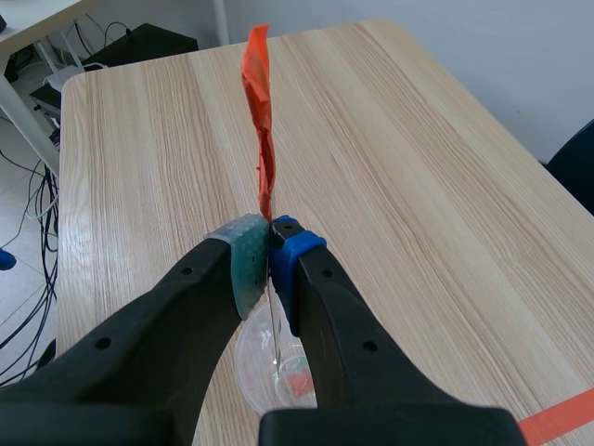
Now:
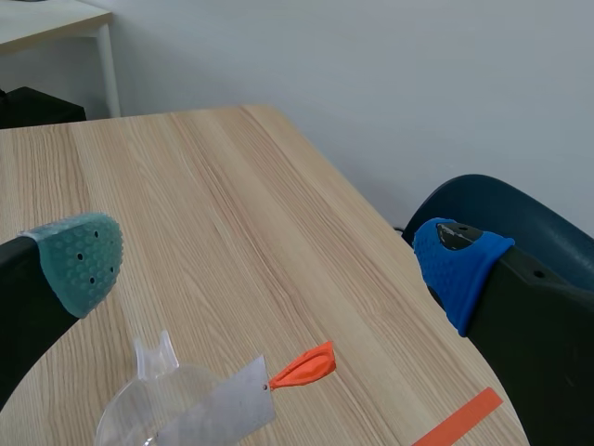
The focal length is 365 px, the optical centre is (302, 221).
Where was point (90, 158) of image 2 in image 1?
[209, 87]
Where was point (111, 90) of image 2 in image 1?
[221, 19]
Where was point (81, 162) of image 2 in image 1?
[201, 91]
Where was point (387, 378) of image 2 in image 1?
[525, 330]
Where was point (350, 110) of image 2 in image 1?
[485, 17]
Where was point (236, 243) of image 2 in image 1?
[355, 174]
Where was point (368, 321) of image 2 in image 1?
[504, 266]
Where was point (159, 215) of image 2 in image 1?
[276, 144]
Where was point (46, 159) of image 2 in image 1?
[171, 90]
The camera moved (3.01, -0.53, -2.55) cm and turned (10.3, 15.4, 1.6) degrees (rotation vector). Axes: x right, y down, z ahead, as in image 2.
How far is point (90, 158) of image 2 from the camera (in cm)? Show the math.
In image 1: (209, 87)
Lens distortion: small
Corrected for the turn = (209, 87) rotated by (-10.3, -15.4, -1.6) degrees = (99, 151)
Disparity in x = 99 − 90 = 9 px, too small to triangulate
Depth ≈ 55.4 cm
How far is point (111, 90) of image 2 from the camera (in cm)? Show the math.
In image 1: (221, 19)
Lens distortion: small
Corrected for the turn = (221, 19) rotated by (-10.3, -15.4, -1.6) degrees = (115, 86)
Disparity in x = 115 − 111 = 4 px, too small to triangulate
Depth ≈ 115.8 cm
